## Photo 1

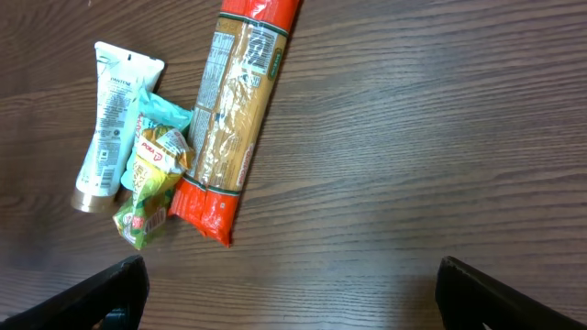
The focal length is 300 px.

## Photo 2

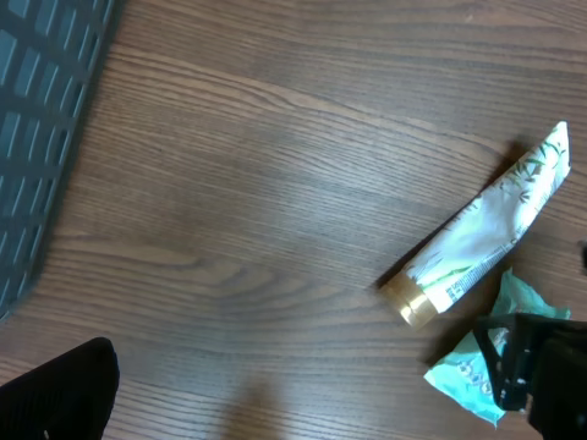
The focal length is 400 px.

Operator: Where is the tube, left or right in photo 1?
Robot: Left.
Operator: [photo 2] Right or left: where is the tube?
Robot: Right.
